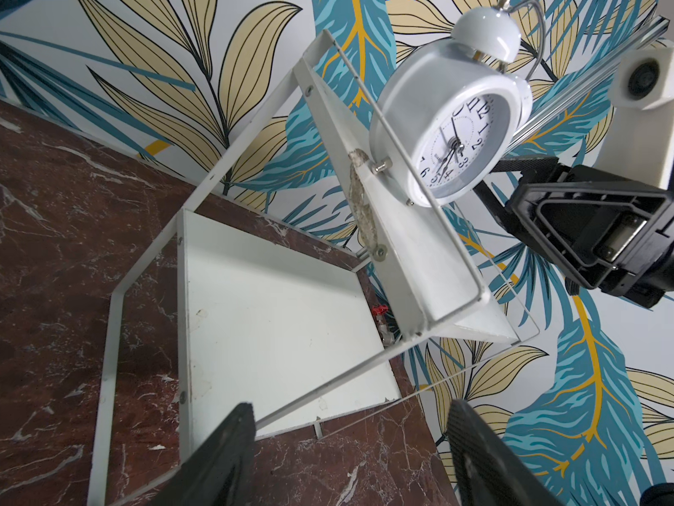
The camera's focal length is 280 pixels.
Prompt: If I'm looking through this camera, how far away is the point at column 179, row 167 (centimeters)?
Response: 56 centimeters or so.

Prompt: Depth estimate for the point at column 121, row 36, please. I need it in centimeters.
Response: Roughly 39 centimeters from the viewpoint.

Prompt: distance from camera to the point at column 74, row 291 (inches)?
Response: Roughly 13 inches from the viewpoint.

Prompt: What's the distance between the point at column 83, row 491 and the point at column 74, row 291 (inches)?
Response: Roughly 7 inches in a straight line.

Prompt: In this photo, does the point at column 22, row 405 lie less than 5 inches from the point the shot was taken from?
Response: No.

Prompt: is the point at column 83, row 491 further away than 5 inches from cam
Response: Yes.

